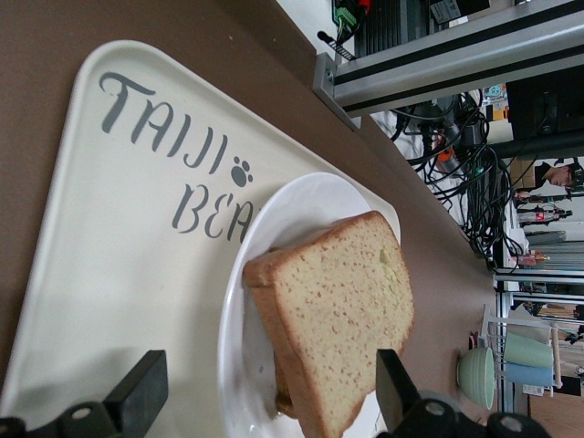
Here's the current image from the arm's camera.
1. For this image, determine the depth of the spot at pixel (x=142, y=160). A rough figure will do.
7 in
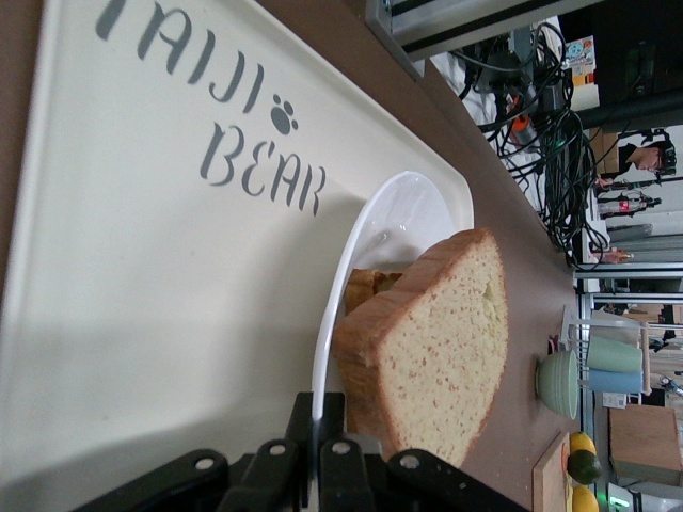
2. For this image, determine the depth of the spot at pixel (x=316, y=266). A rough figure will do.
9 in
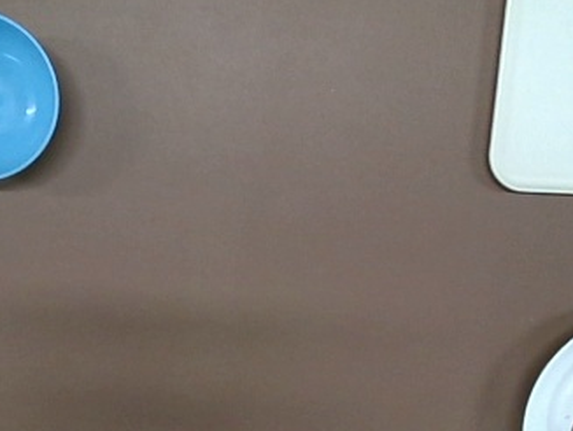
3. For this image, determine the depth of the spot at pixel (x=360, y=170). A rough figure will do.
25 in
